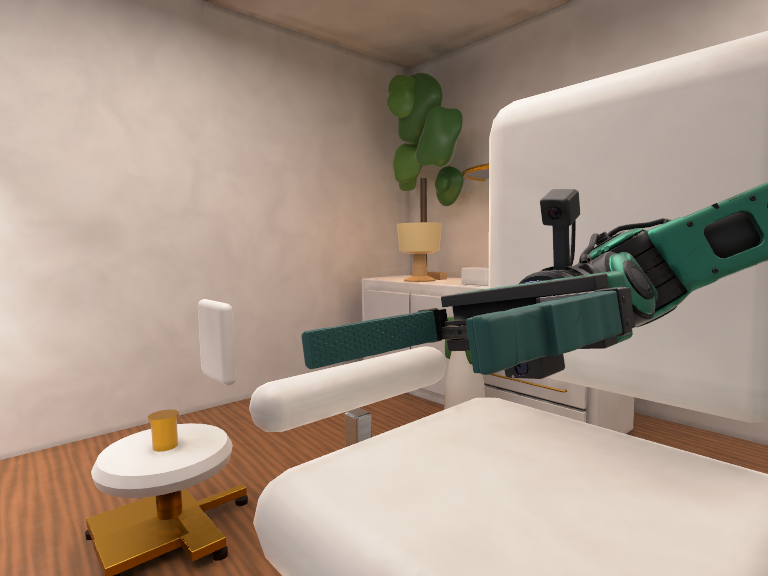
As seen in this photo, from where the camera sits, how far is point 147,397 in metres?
3.192

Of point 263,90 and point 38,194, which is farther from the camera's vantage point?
point 263,90

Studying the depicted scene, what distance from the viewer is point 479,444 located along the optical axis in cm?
118.7

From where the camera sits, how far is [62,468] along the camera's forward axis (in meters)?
2.564

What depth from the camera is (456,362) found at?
280.5 centimetres

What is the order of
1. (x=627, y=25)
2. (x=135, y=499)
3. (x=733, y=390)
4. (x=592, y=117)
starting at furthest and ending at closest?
(x=627, y=25), (x=135, y=499), (x=592, y=117), (x=733, y=390)

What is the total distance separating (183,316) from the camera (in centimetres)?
332.0

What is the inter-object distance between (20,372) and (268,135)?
2325mm

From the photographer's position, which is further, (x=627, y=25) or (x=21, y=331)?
(x=627, y=25)

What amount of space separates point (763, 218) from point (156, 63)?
3583mm

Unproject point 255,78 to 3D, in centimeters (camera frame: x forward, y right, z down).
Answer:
(357.2, -100.3, -163.5)

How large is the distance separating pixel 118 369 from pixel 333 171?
2.319 m

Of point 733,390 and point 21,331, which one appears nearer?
point 733,390

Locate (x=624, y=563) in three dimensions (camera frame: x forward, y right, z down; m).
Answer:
(0.742, 0.390, 0.446)

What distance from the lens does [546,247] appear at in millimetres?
1350

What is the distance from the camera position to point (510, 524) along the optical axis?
84.9cm

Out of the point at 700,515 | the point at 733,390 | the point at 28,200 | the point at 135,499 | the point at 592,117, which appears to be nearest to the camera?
the point at 700,515

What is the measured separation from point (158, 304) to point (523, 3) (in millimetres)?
3437

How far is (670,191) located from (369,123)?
3.606 m

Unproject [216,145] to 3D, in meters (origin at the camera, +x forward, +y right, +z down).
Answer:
(3.403, -1.245, -1.059)

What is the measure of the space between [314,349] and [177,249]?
3.308 meters

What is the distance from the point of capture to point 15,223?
2.660m

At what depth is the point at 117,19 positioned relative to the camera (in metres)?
2.936
